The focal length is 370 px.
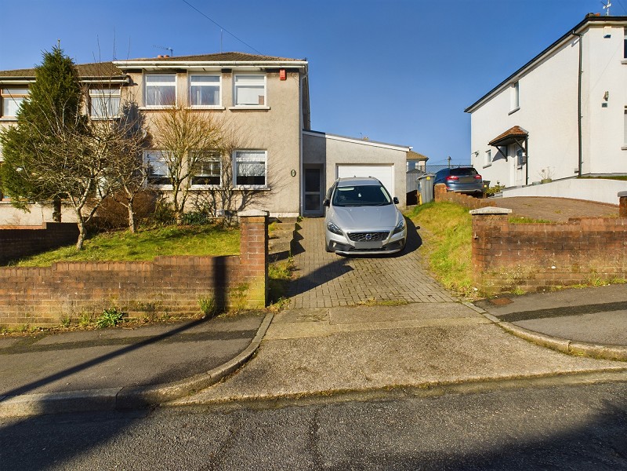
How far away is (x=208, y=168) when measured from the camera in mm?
13188

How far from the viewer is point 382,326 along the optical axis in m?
4.90

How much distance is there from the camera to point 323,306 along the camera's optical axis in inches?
231

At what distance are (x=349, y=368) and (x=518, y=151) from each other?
20234 mm

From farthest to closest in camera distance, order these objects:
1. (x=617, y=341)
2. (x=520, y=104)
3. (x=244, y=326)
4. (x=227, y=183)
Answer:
(x=520, y=104) > (x=227, y=183) > (x=244, y=326) > (x=617, y=341)

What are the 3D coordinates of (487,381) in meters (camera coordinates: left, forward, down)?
(-1.63, 3.51, 1.37)

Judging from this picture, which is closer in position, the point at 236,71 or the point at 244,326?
the point at 244,326

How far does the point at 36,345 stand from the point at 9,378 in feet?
3.78

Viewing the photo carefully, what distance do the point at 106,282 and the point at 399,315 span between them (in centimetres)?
438

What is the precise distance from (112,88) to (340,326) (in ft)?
43.2

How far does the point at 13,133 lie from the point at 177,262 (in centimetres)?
1024

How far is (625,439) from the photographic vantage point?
8.39ft

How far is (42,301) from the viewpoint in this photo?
5691 millimetres

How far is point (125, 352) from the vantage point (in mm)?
4574

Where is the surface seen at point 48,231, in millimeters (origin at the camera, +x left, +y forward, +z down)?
(7283, 10320, -97)

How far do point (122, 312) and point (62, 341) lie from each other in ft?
2.71

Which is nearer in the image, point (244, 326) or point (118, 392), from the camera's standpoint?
point (118, 392)

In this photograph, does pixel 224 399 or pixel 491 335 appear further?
pixel 491 335

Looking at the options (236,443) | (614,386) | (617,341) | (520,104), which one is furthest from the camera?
(520,104)

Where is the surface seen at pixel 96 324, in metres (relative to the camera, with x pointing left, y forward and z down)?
(3.24, 5.58, 1.32)

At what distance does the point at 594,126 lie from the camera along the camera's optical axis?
594 inches

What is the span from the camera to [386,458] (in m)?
2.50

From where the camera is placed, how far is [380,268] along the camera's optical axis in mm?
7965
